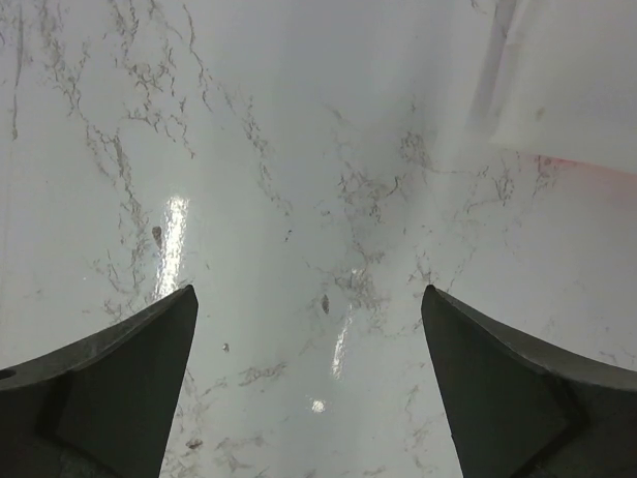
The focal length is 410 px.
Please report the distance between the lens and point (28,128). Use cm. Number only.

27.8

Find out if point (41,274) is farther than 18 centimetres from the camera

yep

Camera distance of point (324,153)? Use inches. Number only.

10.8

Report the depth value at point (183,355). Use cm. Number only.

13.5

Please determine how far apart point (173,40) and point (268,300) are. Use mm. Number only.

187

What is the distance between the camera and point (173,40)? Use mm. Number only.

267

